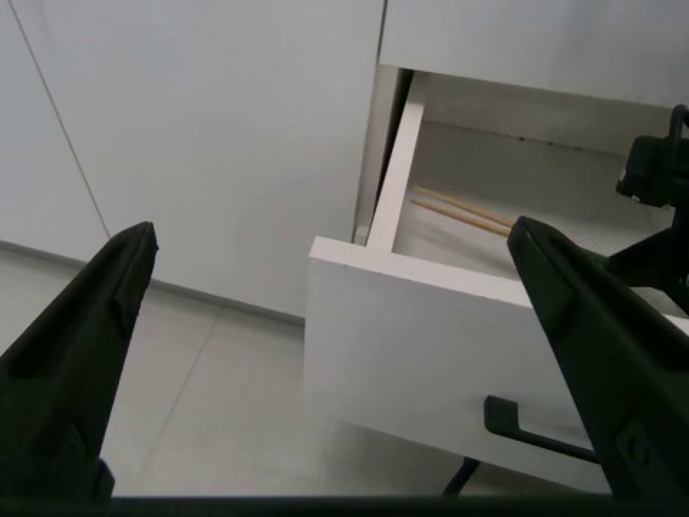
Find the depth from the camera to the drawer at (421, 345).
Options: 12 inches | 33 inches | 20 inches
12 inches
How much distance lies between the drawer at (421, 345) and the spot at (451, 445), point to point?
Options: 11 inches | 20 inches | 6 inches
6 inches
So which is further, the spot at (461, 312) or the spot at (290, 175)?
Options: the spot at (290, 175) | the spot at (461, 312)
the spot at (290, 175)
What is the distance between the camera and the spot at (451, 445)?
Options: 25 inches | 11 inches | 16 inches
16 inches
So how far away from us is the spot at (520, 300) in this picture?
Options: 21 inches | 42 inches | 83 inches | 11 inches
11 inches
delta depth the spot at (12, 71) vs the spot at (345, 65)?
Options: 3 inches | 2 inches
3 inches
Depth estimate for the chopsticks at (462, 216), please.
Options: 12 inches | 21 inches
21 inches
